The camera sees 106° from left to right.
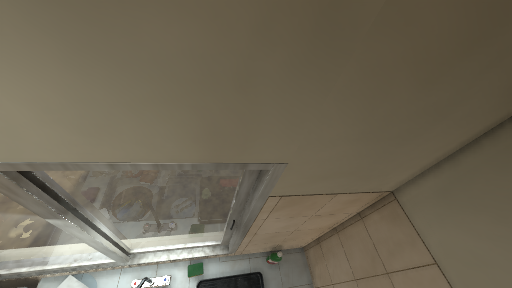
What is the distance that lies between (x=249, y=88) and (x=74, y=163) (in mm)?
390

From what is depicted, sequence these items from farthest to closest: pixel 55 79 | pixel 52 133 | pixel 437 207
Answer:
1. pixel 437 207
2. pixel 52 133
3. pixel 55 79

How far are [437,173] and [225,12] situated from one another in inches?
31.62

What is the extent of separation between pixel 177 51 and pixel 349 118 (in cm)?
34.6

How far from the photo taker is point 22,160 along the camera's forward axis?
37.2 centimetres

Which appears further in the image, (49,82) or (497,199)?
(497,199)

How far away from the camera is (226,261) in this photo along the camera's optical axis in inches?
51.58

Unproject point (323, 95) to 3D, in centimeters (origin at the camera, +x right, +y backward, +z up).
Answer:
(12.2, -35.2, 8.8)

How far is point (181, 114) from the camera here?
34.0cm

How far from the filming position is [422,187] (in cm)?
68.9

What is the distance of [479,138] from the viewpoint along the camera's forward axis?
0.549 m

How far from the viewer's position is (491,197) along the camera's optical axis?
523mm

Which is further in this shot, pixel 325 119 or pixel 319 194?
pixel 319 194

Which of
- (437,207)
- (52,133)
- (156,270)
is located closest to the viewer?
(52,133)

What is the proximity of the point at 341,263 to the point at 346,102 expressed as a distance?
1.057 meters

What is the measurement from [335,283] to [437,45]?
1.262 m

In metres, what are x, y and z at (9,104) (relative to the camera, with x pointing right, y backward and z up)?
(-0.358, -0.282, 0.057)

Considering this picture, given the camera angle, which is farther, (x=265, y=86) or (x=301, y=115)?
(x=301, y=115)

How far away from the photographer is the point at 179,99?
31.6 cm

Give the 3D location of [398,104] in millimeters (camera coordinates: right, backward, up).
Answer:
(293, -399, 81)

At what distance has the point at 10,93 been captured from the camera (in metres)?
0.270

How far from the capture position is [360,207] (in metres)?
0.901

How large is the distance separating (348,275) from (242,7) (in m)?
1.261
